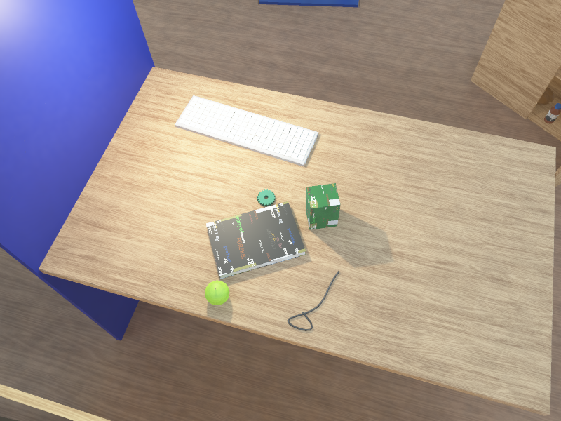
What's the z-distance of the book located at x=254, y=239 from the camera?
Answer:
1.32 metres
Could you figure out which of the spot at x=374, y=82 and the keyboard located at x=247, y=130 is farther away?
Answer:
The spot at x=374, y=82
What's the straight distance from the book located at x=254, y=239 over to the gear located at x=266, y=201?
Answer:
0.13 metres
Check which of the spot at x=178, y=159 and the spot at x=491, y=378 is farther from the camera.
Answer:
The spot at x=178, y=159
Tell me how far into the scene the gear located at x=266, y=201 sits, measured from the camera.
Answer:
1.39 metres
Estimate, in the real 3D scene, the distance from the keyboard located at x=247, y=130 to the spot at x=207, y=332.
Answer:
0.88 metres
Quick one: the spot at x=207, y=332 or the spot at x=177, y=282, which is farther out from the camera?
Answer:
The spot at x=207, y=332
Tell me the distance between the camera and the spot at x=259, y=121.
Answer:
1.52 metres
